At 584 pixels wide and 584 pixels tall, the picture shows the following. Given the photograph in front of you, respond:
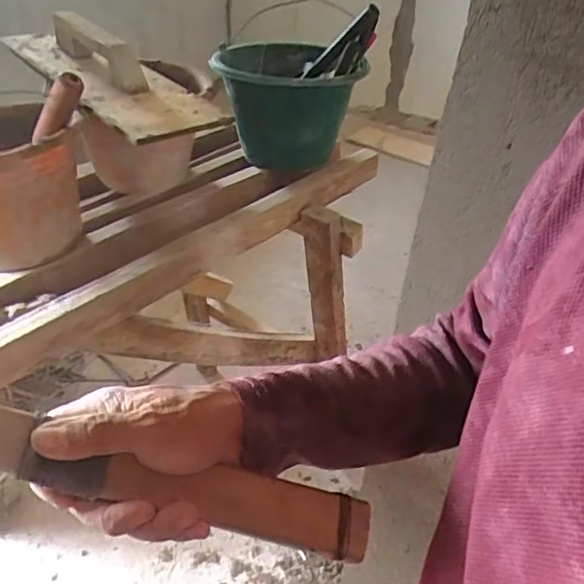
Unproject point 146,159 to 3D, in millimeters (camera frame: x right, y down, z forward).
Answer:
(-215, -196, 851)

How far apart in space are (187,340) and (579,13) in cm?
69.0

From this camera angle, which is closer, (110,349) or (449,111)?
(449,111)

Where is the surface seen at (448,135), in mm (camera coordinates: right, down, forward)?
(150, -150, 551)

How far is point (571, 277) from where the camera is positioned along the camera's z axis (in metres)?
0.26

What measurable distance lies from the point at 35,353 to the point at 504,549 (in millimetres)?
599

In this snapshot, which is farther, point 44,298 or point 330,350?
point 330,350

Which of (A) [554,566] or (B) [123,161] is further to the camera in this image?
(B) [123,161]

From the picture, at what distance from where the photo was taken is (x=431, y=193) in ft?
1.94

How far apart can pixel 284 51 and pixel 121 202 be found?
0.44 metres

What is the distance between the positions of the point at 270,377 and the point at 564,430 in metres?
0.18

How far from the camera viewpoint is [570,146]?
0.30 m

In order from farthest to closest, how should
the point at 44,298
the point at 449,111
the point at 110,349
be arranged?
1. the point at 110,349
2. the point at 44,298
3. the point at 449,111

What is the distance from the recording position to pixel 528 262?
305 millimetres

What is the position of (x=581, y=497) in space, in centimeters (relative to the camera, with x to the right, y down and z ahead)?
(10.8, 7.7, 21.5)

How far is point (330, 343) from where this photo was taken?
1.18 m

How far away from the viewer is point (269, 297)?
1982mm

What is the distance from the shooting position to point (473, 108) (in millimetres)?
532

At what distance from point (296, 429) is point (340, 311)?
2.552ft

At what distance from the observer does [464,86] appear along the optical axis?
0.52 m

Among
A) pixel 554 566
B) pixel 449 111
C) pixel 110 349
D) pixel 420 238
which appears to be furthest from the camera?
pixel 110 349

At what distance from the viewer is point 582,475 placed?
0.21m

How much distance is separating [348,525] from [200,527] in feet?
0.33
